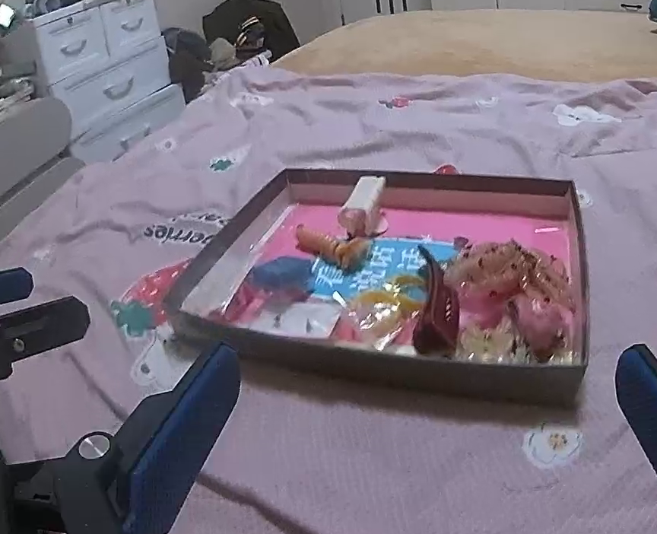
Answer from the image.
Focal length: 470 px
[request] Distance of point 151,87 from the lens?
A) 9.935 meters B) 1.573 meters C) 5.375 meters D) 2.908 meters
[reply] B)
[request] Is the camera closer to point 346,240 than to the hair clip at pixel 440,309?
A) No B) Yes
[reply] A)
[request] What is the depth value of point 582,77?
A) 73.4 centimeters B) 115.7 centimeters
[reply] A)
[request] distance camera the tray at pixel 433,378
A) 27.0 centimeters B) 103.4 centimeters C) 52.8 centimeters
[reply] A)
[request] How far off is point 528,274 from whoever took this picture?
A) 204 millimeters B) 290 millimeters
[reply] B)
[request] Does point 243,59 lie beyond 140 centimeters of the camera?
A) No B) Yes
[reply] B)
